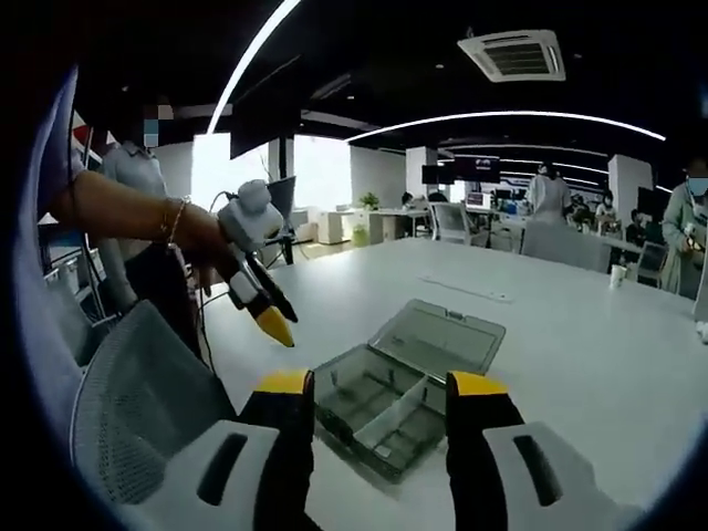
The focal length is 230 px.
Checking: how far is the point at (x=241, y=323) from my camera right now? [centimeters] 43.6 centimeters
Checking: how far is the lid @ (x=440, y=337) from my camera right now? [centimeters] 30.7 centimeters
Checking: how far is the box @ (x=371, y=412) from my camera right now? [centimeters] 24.1 centimeters
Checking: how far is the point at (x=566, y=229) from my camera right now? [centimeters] 82.3 centimeters
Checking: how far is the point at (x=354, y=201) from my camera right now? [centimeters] 529.0 centimeters
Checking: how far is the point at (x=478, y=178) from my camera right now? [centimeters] 253.1 centimeters
